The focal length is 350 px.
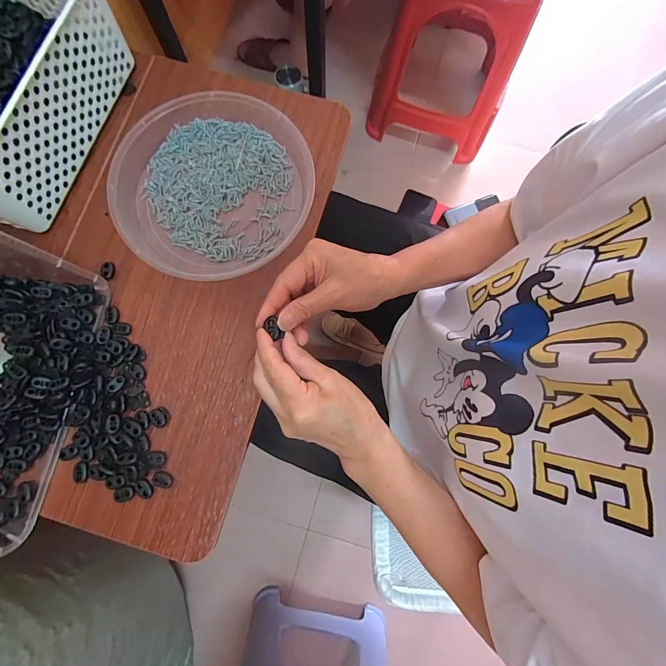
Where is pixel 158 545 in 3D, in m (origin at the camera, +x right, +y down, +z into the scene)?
(-0.185, 0.225, 0.366)

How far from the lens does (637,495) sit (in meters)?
0.165

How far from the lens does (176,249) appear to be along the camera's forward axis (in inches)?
16.68

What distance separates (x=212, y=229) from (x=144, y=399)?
8.50 inches

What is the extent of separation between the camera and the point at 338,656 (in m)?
0.670

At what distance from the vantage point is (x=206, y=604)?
82.4 centimetres

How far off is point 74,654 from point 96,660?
0.141 feet

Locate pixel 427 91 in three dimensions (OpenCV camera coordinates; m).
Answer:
(0.299, -0.769, 1.118)

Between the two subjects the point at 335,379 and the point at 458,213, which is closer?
the point at 335,379

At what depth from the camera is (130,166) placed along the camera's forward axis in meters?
0.450

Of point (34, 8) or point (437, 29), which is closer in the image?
point (34, 8)

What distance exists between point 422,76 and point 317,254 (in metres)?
1.112

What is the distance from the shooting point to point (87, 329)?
0.393 m

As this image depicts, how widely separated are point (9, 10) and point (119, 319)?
0.432 meters

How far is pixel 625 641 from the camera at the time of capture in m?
0.160

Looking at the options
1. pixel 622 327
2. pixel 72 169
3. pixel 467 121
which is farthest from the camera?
pixel 467 121

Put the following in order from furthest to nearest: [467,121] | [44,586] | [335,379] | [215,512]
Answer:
[467,121] > [44,586] > [215,512] > [335,379]

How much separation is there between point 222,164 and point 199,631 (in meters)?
1.010

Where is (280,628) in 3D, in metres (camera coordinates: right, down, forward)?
(-0.107, 0.597, 0.699)

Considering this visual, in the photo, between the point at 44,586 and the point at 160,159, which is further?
the point at 44,586

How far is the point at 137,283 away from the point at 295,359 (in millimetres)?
250

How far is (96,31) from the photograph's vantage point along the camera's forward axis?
0.393 metres

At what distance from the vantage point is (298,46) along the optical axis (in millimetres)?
1012
